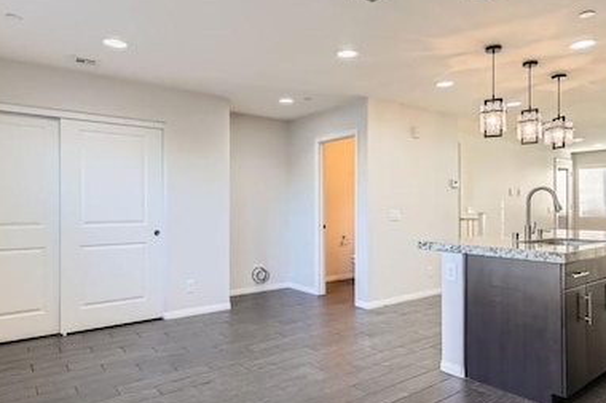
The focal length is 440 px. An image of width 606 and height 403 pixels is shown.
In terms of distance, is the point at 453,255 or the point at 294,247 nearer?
the point at 453,255

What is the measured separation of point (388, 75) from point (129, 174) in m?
2.86

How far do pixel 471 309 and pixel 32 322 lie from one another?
12.8 ft

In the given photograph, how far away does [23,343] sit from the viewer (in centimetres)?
407

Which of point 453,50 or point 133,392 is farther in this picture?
point 453,50

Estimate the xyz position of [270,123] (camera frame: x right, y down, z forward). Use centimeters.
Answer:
(-47, -115, 652)

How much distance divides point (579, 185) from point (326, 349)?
30.1ft

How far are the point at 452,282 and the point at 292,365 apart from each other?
1.37 metres

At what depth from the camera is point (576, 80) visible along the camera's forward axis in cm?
448

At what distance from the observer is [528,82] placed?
4.51 meters

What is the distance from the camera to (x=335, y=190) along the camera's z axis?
284 inches

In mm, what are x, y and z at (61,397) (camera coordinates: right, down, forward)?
(-1565, 1276, 2920)

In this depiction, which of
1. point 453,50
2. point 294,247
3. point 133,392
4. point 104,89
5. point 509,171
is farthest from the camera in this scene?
point 509,171

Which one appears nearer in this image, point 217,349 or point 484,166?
point 217,349

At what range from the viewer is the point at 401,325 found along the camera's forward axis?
176 inches

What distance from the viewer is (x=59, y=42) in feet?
11.7

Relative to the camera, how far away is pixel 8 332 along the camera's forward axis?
161 inches

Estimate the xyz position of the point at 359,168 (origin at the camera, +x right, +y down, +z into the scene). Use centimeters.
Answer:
(70, -41, 538)

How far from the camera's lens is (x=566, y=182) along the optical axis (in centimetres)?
1007

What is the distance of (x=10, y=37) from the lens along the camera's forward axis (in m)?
3.49

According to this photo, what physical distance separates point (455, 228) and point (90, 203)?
4.75 meters

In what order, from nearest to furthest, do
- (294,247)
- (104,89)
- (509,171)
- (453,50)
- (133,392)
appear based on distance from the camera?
(133,392)
(453,50)
(104,89)
(294,247)
(509,171)

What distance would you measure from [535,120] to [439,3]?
158 centimetres
